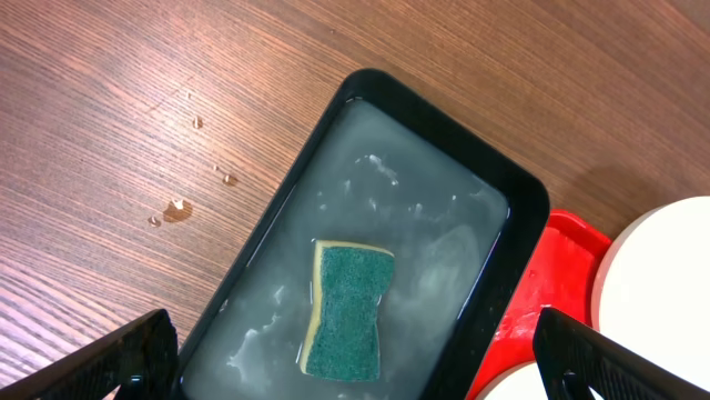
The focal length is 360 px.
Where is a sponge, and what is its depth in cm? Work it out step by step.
Location: (353, 267)
Opposite edges: (312, 307), (376, 316)
Apparent size = √((376 - 312)² + (316 - 307)²) = 65 px
Actual size ≈ 4.5 cm
Depth = focal length × actual size / apparent size = 360 × 4.5 / 65 = 24.9 cm
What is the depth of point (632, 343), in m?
0.328
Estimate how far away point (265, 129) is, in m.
0.273
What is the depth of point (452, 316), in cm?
29.5
